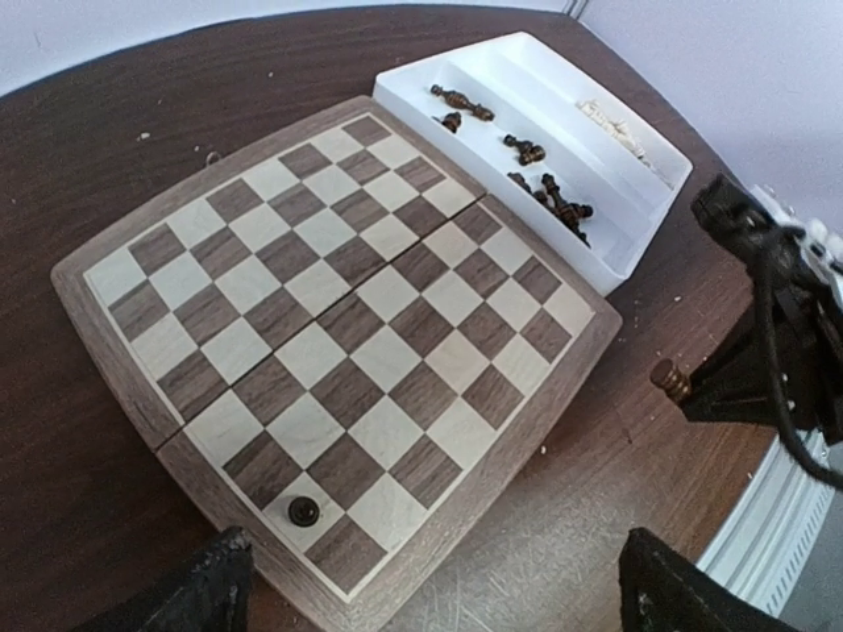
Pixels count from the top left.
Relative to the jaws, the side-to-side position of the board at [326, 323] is 6.4 cm left.
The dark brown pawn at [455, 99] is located 41.1 cm from the end effector's fingertips.
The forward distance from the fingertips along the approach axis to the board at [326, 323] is 16.3 cm.
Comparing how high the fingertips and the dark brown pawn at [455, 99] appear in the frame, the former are lower.
